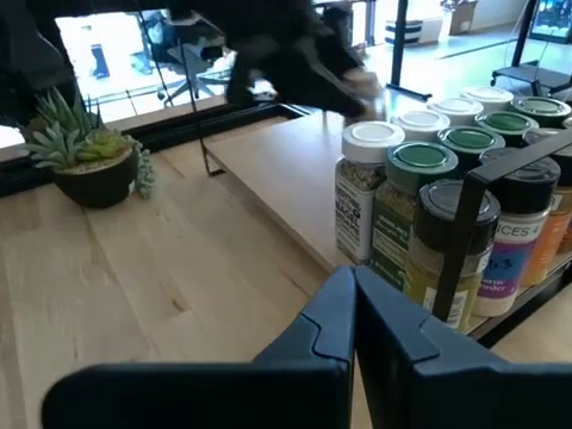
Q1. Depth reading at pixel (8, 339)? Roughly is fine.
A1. 0.34 meters from the camera.

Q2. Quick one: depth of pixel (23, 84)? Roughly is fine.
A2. Its depth is about 0.48 meters.

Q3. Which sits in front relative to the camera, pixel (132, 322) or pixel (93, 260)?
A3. That would be pixel (132, 322).

